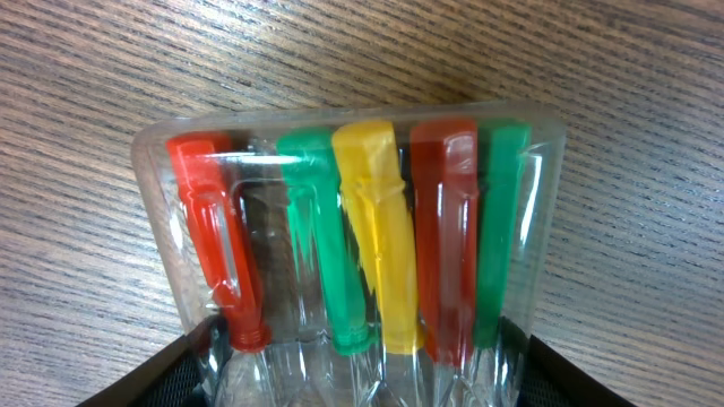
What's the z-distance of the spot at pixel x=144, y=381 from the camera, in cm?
Its depth is about 6.1 cm.
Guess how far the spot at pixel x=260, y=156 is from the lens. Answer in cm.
The depth is 6.6 cm.
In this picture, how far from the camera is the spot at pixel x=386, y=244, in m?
0.068 m.
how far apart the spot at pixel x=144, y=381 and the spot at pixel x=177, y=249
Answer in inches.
Around 1.4 in, point to point.
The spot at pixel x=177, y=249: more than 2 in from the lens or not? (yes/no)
Yes.
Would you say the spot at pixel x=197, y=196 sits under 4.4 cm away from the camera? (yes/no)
No.
